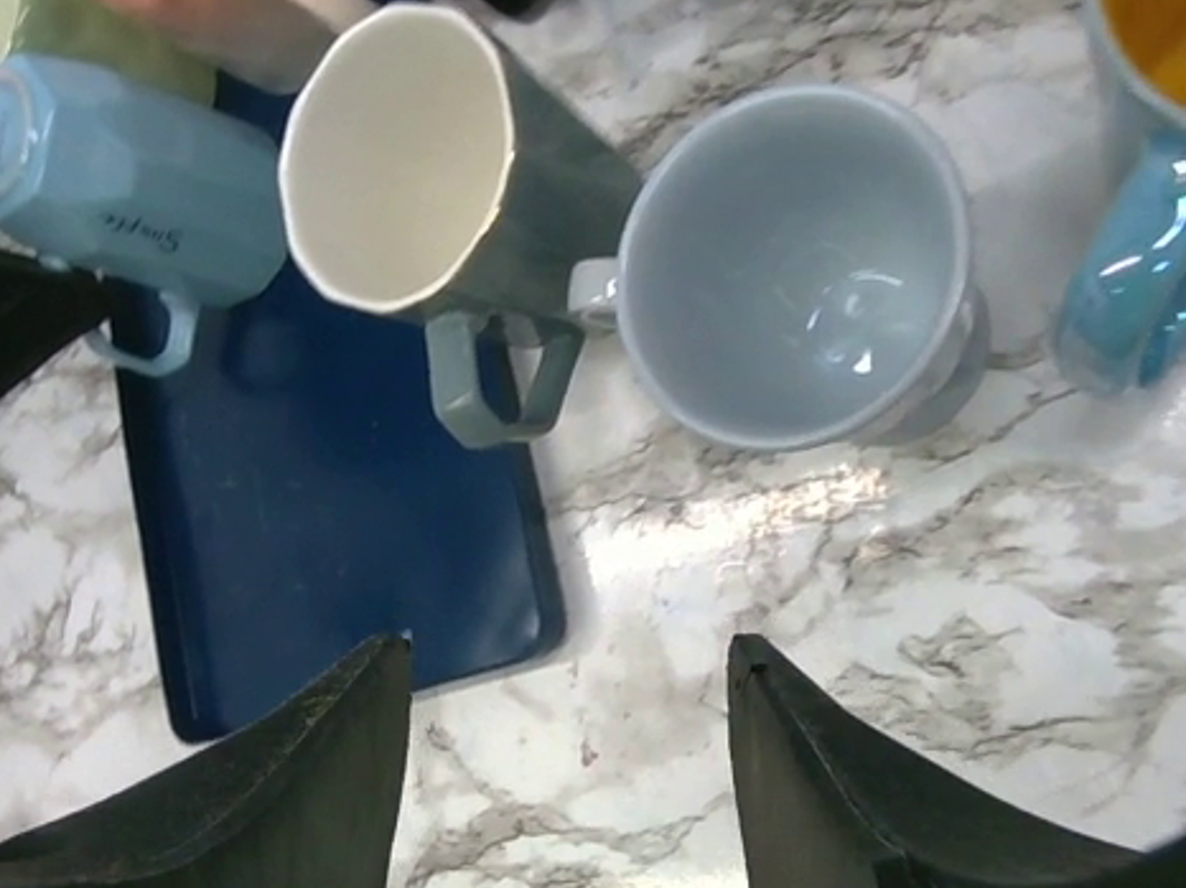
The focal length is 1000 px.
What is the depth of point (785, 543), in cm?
33.1
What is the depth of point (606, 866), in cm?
36.2
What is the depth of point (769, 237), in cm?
27.2
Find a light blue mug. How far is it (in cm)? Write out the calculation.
Pixel: (123, 179)
Edge pixels: (45, 258), (204, 109)
Size in pixels = sqrt((204 - 45)^2 + (258 - 109)^2) = 218 px
Real size: about 8.7 cm
Distance from the camera = focal length * real size / size in pixels = 1000 * 8.7 / 218 = 39.9 cm
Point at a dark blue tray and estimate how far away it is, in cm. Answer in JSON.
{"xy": [314, 517], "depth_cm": 43.0}
